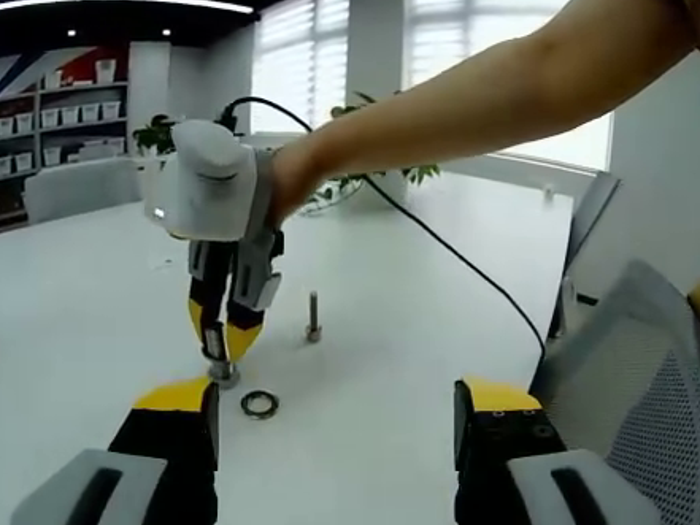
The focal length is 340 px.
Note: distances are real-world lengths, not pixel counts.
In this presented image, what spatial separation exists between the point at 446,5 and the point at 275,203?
2.953m

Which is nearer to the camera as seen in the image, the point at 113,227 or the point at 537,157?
the point at 113,227

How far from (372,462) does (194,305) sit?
206 millimetres

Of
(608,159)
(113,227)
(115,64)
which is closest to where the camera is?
(113,227)

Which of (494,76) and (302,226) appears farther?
(302,226)

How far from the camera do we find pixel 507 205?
1.229 metres

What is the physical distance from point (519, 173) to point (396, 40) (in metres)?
1.582

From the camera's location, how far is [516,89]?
7.76 inches

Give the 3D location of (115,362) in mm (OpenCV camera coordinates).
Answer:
(-256, 117, 294)

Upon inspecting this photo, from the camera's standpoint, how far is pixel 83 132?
330.6cm

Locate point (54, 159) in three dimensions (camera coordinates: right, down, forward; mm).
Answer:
(-3983, -1327, 3065)

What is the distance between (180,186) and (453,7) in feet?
9.760

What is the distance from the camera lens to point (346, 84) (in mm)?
2950

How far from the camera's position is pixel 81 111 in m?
3.189

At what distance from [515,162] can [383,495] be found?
8.078 feet

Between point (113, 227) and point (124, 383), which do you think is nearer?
point (124, 383)

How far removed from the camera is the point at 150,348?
32.9cm

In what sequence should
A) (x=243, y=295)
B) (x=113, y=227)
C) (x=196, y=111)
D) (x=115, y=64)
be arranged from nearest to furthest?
1. (x=243, y=295)
2. (x=113, y=227)
3. (x=115, y=64)
4. (x=196, y=111)

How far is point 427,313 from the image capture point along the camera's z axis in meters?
0.458

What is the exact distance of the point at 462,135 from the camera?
0.227 meters

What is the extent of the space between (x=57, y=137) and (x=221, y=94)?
2.635 metres

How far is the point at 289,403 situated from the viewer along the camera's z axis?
0.289 m

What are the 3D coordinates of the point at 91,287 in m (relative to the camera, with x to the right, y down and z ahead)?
(-0.421, 0.051, 0.430)
